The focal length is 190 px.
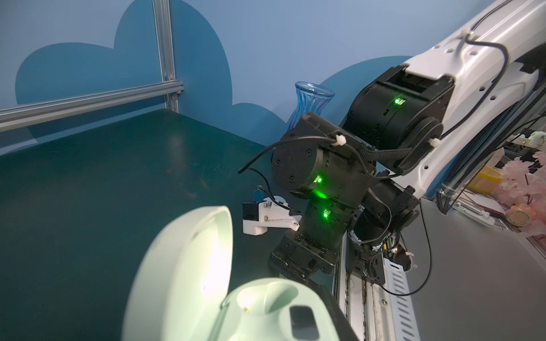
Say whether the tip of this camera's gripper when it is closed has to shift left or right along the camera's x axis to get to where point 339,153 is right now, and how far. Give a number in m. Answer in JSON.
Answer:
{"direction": "right", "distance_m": 0.063}

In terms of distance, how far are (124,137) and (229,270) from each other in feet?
1.91

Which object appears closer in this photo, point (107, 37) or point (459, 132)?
point (459, 132)

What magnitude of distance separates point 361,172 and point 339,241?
3.53 inches

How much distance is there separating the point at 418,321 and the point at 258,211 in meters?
0.33

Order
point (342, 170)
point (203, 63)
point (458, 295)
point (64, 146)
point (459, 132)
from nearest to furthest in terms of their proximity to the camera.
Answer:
point (342, 170) → point (459, 132) → point (458, 295) → point (64, 146) → point (203, 63)

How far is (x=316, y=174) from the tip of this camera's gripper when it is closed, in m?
0.10

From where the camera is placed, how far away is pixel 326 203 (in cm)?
20.5

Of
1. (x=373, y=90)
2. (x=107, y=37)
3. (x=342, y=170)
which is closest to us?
(x=342, y=170)

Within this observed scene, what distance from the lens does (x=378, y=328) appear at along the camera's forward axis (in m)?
0.30

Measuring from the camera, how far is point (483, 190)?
0.72 metres

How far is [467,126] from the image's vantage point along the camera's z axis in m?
0.28

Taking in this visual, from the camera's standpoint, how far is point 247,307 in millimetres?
74

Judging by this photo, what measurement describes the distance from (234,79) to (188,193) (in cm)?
42.8

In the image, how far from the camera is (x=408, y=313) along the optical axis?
0.33m

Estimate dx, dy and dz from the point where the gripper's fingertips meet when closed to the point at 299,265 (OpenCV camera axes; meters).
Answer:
(0.037, 0.031, 0.128)

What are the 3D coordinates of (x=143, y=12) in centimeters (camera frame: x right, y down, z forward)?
(-37.1, -49.4, 57.0)

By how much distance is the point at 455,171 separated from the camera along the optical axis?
0.55 m

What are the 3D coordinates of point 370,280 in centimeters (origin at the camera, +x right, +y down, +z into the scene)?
(18.6, 15.3, 35.0)

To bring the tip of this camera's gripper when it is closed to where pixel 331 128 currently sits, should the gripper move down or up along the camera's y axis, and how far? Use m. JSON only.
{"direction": "up", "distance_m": 0.099}

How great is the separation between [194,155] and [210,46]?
35.2 centimetres

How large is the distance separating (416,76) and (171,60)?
75.6 cm

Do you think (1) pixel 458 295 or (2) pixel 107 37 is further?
(2) pixel 107 37

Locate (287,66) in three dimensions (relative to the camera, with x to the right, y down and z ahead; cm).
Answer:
(5.9, -35.4, 58.5)

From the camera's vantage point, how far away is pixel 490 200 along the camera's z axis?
698 mm

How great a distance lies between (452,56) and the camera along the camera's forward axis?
0.20 m
